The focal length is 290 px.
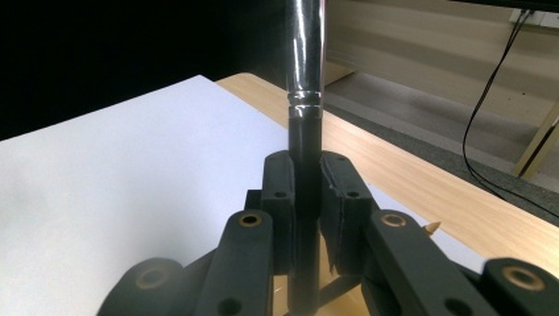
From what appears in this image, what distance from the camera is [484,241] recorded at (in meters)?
0.27

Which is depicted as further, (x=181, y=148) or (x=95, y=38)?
(x=95, y=38)

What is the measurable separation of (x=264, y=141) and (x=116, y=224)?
0.617 feet

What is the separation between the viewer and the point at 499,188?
118.8 cm

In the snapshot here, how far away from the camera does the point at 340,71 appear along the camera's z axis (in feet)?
6.45

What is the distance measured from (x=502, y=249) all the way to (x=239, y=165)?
0.27 meters

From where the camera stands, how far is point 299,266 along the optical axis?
0.09 meters

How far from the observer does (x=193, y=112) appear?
43.7 centimetres

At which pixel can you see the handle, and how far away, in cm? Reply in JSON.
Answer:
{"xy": [303, 150], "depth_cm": 8.6}

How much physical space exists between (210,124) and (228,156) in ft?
0.27

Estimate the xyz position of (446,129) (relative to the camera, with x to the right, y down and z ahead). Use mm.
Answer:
(878, -144, 1496)

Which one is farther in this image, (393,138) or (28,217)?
(393,138)

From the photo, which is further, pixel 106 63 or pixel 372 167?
pixel 106 63

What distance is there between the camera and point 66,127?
0.42 metres

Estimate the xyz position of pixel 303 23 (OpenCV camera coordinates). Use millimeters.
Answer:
(7, -39, 83)

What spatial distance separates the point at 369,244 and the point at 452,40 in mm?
1363

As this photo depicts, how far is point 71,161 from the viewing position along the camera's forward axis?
0.36 m

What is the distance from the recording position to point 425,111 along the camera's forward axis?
5.356ft
